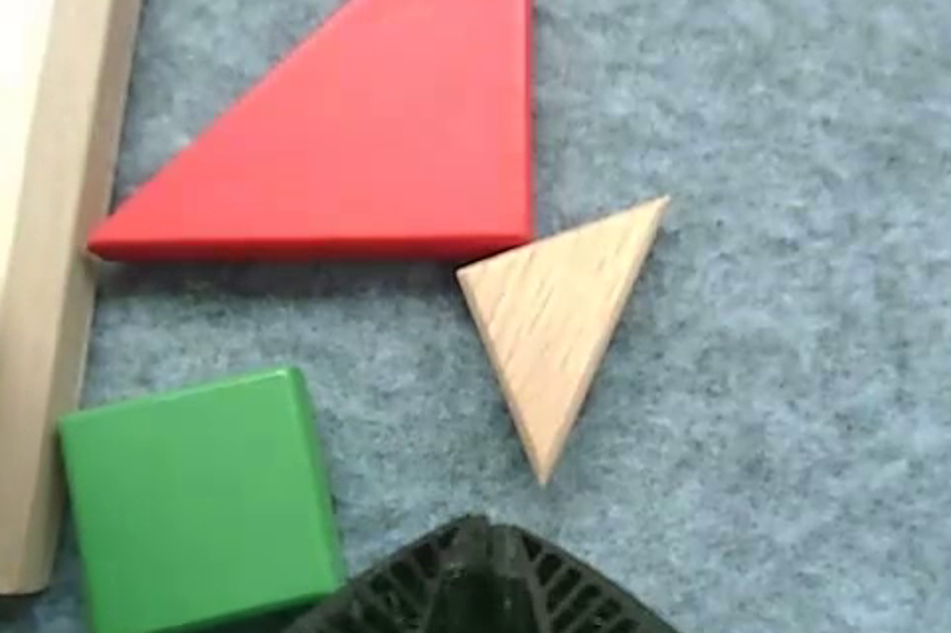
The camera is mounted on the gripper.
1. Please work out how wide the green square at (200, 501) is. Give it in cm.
3.6 centimeters
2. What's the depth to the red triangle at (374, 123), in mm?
137 millimeters
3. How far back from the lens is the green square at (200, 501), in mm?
128 millimeters
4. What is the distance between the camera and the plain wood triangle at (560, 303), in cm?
13.1 centimeters
